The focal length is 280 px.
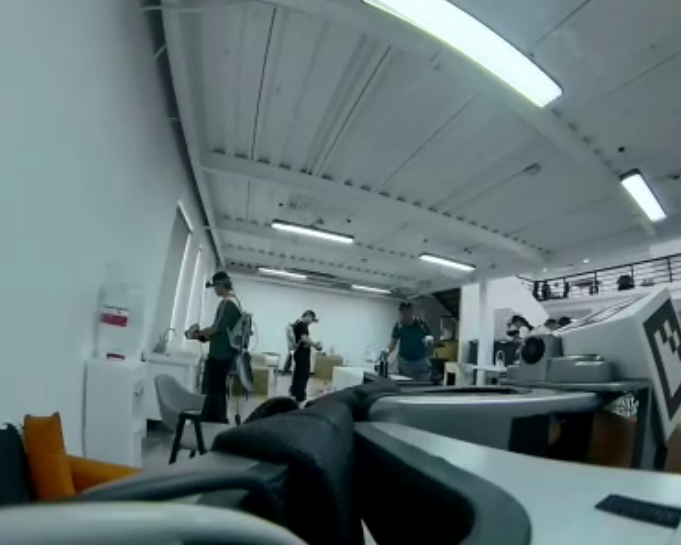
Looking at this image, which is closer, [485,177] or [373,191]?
[485,177]

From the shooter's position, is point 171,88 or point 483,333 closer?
point 171,88

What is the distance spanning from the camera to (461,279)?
4472 millimetres

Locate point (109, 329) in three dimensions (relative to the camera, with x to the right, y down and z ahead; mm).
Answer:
(-1300, 304, 1270)

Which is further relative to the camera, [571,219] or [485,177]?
[571,219]

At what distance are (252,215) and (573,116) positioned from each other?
405.5cm

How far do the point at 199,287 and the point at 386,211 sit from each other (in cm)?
307.9

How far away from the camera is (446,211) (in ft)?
11.241

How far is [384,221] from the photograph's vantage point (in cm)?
381.9

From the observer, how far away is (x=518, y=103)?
1444 millimetres

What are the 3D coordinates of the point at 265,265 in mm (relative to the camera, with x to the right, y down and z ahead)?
(-1268, -130, 4582)

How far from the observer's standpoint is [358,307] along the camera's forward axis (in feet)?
15.324

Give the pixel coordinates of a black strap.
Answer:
(311, 492)

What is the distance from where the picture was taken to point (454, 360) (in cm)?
453.0

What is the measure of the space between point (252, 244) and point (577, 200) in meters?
4.632

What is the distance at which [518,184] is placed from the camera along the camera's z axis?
8.456ft

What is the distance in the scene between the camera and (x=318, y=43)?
144.9 centimetres

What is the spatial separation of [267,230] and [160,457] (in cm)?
338.3
